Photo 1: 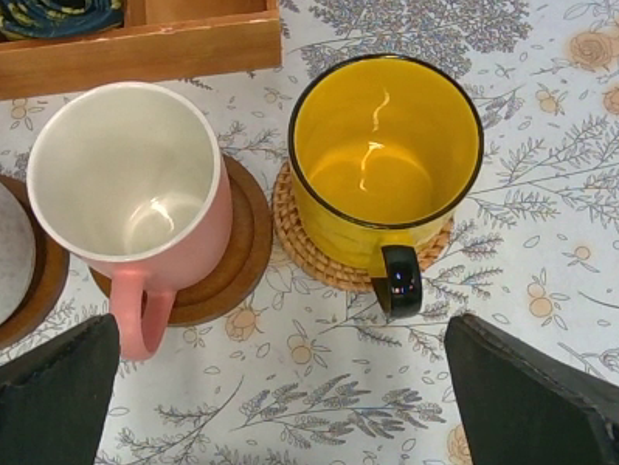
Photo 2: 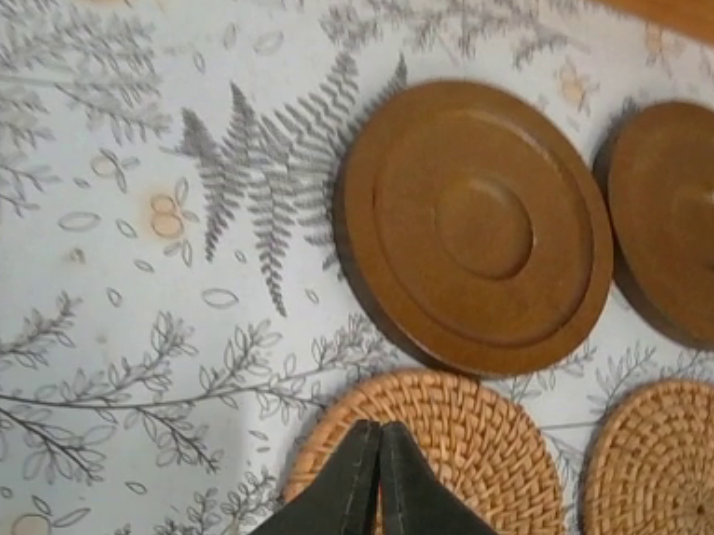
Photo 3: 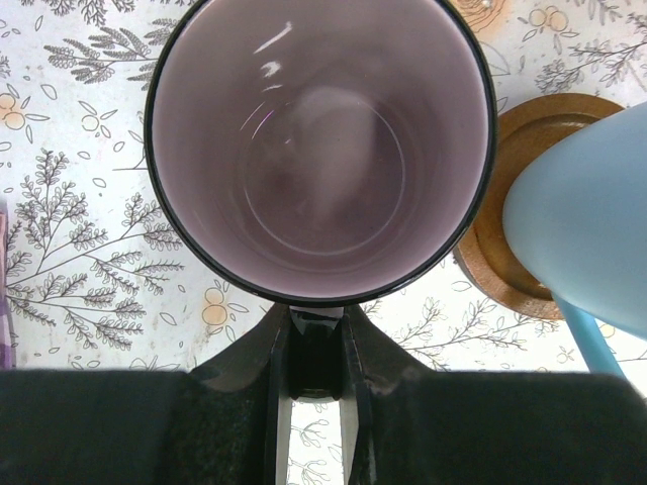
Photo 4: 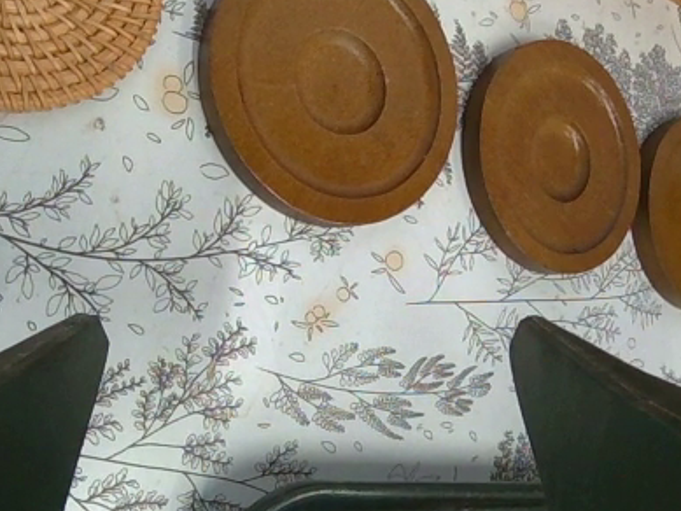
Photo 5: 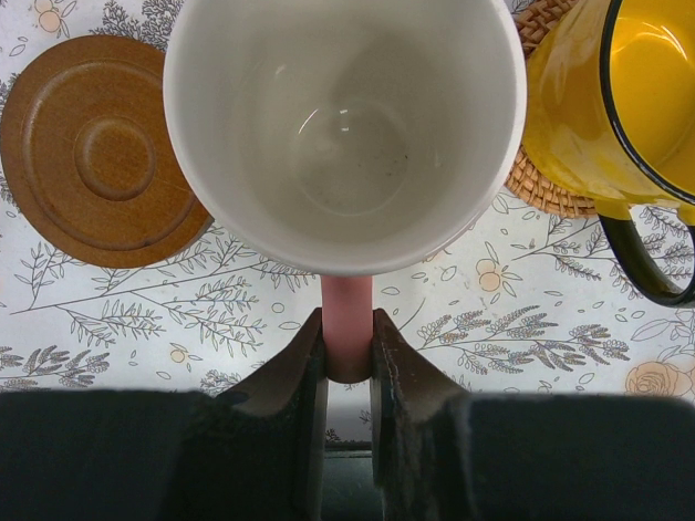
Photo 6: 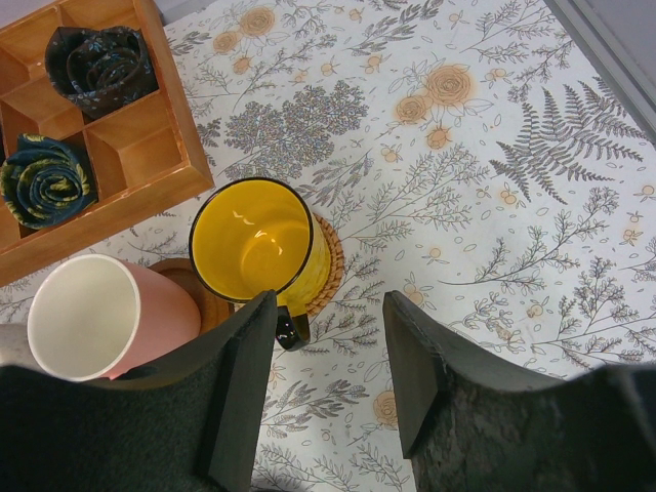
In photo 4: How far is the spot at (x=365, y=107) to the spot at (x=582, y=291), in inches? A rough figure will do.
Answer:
6 inches.
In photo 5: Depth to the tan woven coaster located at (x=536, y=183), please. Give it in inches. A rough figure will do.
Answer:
8 inches.
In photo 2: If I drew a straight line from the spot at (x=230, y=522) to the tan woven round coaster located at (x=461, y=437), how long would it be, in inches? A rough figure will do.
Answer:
3 inches.
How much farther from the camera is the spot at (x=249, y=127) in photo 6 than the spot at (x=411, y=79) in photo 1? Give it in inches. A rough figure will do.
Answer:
4 inches.
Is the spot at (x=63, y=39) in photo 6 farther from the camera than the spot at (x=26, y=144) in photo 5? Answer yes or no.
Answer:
Yes.
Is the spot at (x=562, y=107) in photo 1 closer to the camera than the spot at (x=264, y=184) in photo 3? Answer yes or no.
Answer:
No.
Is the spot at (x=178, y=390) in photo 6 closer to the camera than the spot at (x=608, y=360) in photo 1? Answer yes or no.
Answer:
Yes.
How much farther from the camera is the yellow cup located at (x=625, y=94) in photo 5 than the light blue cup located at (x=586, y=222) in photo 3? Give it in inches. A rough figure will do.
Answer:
3 inches.
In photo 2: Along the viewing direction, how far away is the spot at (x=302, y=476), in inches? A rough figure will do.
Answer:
8 inches.
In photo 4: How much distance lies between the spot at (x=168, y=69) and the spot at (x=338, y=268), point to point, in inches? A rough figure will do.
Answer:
4 inches.
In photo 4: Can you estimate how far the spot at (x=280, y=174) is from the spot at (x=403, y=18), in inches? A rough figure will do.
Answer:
3 inches.
